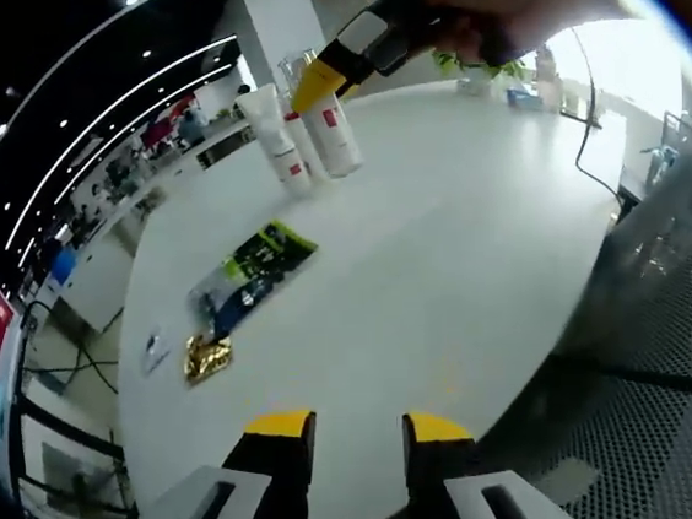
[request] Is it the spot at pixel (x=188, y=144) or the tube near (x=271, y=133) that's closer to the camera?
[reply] The tube near (x=271, y=133)
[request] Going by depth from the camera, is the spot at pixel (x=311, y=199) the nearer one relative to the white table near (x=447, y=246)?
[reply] No
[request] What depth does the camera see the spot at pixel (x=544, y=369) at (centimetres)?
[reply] 12.5 cm
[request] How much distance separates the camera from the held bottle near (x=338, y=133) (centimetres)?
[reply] 19.2 cm
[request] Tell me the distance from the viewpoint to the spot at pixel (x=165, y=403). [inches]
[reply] 7.5 in
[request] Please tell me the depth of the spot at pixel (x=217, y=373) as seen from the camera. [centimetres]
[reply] 20.1 cm
